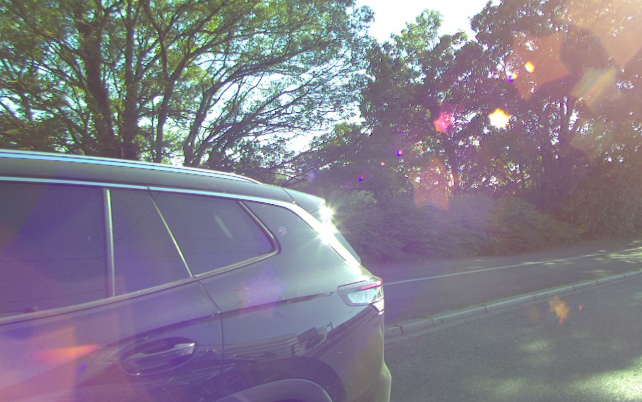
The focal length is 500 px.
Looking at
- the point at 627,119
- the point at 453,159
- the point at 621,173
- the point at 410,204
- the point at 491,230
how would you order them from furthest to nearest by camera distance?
the point at 453,159 → the point at 621,173 → the point at 627,119 → the point at 491,230 → the point at 410,204

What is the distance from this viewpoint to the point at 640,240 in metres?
20.5

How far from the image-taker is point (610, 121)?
20.3 m

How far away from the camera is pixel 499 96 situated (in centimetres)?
2058

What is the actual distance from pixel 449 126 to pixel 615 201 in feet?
25.0

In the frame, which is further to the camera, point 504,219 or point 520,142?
point 520,142

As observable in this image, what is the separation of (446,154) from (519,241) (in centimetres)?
643

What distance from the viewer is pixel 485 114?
20623 mm

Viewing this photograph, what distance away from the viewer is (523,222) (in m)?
15.6

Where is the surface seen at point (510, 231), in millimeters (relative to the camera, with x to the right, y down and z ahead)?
(5749, 875, 15199)

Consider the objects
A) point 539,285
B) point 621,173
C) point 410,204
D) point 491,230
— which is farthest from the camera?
point 621,173

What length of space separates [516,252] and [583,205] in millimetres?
6872

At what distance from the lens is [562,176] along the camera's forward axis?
21.6 m

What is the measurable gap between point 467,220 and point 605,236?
1087 cm

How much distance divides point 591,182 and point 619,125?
3119 millimetres

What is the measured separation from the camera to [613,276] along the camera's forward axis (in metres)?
10.4

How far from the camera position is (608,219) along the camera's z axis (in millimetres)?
21151

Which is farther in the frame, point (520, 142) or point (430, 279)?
point (520, 142)

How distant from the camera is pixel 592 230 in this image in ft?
70.9

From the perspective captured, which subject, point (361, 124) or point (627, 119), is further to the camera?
point (627, 119)

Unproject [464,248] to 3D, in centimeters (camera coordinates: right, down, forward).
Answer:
(392, 124, 1358)

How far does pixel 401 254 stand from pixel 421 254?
130cm

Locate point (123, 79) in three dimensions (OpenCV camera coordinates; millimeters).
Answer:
(-3910, -2309, 9843)
